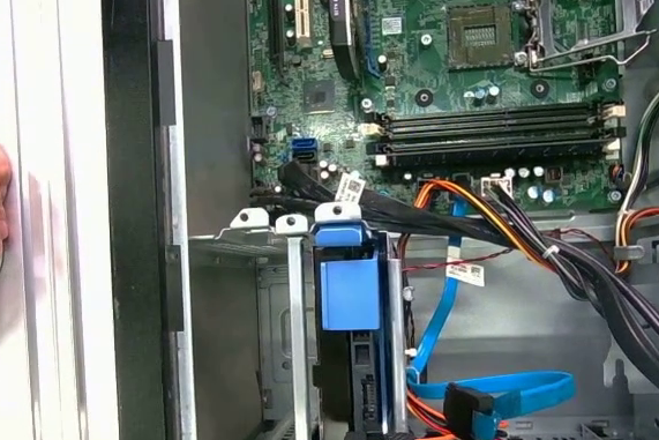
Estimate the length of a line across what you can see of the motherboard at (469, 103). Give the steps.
Physical span ~ 24.0 cm
Opposite edges: (251, 103), (620, 103)
Apparent span = 620 - 251 = 369 px
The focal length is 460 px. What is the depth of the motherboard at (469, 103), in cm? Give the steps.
Distance = focal length * physical span / apparent span = 460 * 24.0 / 369 = 29.9 cm
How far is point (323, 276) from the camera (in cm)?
17.1
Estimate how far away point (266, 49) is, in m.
0.319
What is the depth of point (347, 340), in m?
0.176
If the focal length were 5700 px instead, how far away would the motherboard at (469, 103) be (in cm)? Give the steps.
Distance = focal length * physical span / apparent span = 5700 * 24.0 / 369 = 370.7 cm
